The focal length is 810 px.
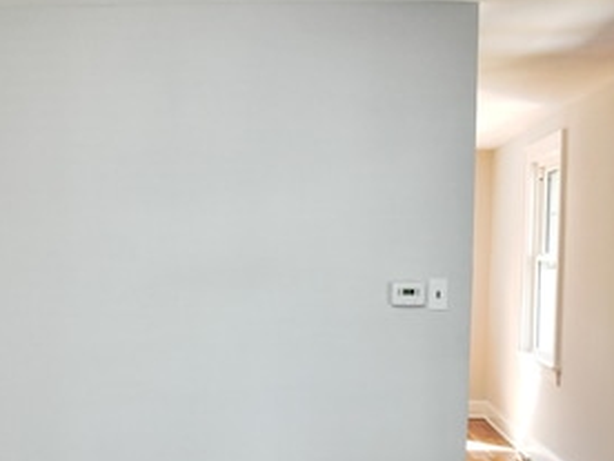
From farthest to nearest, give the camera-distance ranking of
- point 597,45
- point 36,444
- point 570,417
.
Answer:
1. point 570,417
2. point 597,45
3. point 36,444

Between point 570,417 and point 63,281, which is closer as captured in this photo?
point 63,281

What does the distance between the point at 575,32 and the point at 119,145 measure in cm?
196

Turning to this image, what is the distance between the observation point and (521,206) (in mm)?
6455

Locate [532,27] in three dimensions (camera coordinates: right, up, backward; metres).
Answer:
(0.90, 0.81, -3.58)

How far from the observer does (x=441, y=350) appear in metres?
3.15

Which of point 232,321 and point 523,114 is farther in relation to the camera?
point 523,114

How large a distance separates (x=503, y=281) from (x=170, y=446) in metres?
4.40

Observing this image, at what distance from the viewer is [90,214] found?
10.3 ft

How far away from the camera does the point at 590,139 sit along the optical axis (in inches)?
195

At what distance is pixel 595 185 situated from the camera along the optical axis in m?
4.84

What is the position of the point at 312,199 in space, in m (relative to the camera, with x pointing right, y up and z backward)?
(0.01, 0.11, -3.16)

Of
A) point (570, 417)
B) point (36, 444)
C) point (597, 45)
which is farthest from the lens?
point (570, 417)

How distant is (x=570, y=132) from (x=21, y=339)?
363 centimetres

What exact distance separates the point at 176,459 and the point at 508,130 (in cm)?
422

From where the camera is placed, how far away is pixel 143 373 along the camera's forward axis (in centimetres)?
310

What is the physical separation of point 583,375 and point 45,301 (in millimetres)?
3216

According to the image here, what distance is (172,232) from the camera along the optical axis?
314cm

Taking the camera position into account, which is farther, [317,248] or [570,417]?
[570,417]

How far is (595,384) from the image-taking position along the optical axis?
4.71m

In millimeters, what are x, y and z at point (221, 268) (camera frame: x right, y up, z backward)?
(-334, -149, -3134)

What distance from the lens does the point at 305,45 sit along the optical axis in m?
3.18

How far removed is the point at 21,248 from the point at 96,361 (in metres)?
0.54
